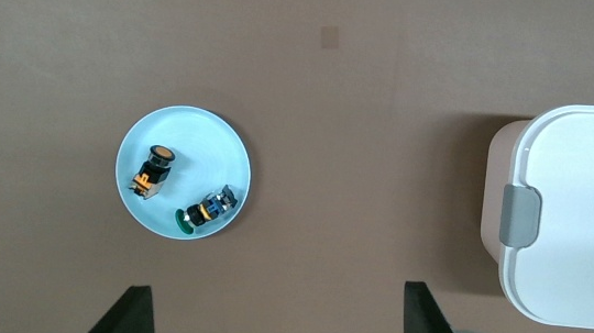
<question>how much left or right till im lined up with the light blue plate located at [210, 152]
[1] left 126 mm
[2] right 126 mm</question>
<answer>[1] left 126 mm</answer>
<question>Would the hand remain short of the light blue plate following a 270 mm forward move along its axis?
[1] Yes
[2] No</question>
<answer>[1] Yes</answer>
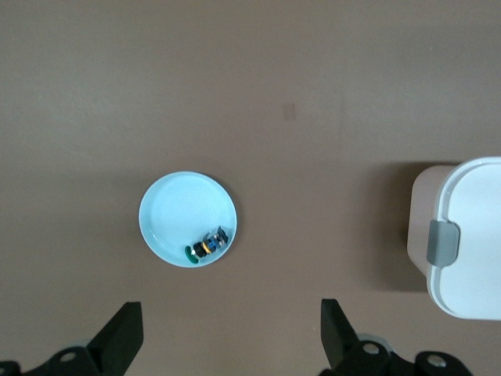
<question>how much left or right till im lined up with the light blue plate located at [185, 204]
[1] left 120 mm
[2] right 120 mm</question>
<answer>[1] left 120 mm</answer>
<question>Would the hand remain short of the light blue plate following a 860 mm forward move along its axis?
[1] No
[2] Yes</question>
<answer>[1] No</answer>
